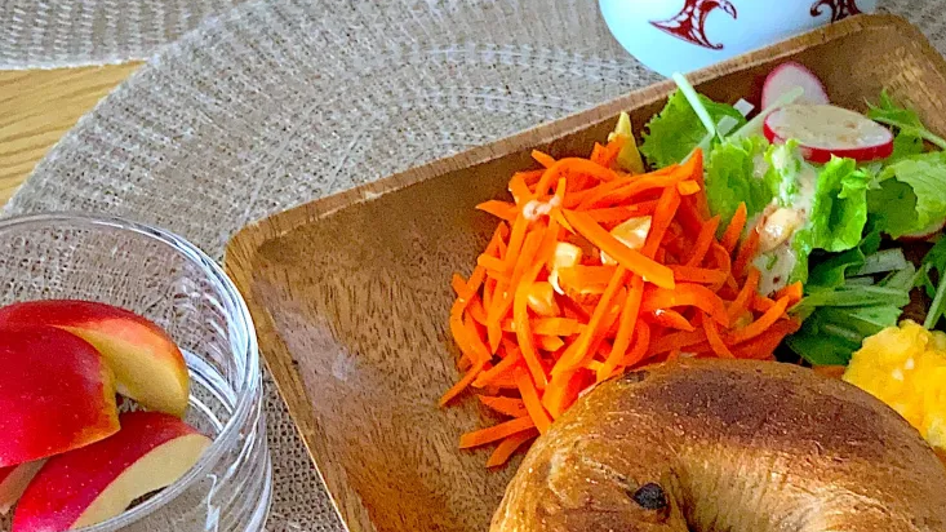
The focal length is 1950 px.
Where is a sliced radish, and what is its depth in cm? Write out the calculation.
Position in the image: (830, 132)
Edge pixels: (765, 120), (893, 143)
Size in pixels = sqrt((893 - 765)^2 + (143 - 120)^2) = 130 px
Real size: about 3.2 cm
Depth = focal length * real size / size in pixels = 1950 * 3.2 / 130 = 48.0 cm
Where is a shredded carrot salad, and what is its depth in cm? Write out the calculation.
Position in the image: (602, 289)
Edge pixels: (439, 400), (744, 227)
Size in pixels = sqrt((744 - 439)^2 + (400 - 227)^2) = 351 px
Real size: about 8.2 cm
Depth = focal length * real size / size in pixels = 1950 * 8.2 / 351 = 45.6 cm
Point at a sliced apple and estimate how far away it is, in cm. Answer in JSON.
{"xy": [106, 480], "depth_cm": 41.9}
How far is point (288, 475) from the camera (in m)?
0.464
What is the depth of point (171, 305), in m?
0.472
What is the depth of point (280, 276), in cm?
45.5
